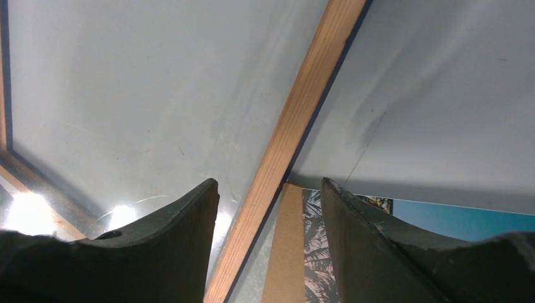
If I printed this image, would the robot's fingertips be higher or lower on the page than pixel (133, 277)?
higher
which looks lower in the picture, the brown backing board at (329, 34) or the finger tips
the finger tips
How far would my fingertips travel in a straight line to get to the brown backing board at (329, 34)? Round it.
9 cm
